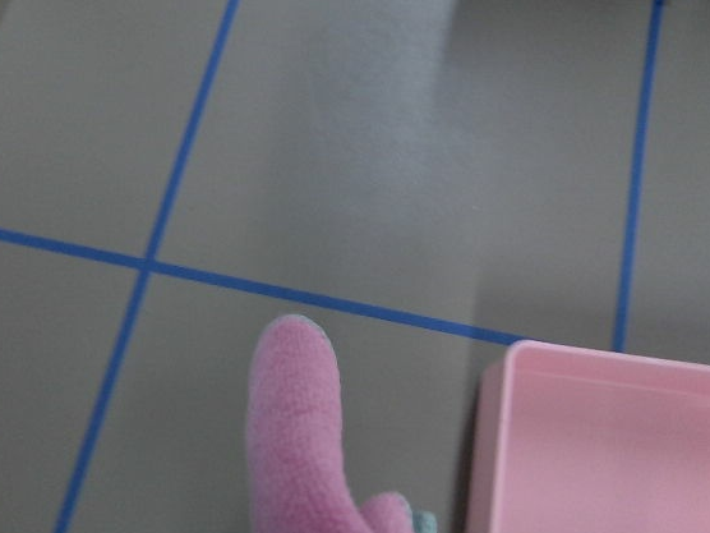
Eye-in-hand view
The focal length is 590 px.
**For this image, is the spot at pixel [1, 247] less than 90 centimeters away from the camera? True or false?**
true

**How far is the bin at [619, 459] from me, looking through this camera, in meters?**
That's 0.475 meters.

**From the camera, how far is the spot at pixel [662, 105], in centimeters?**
It's 54.9 centimeters away.

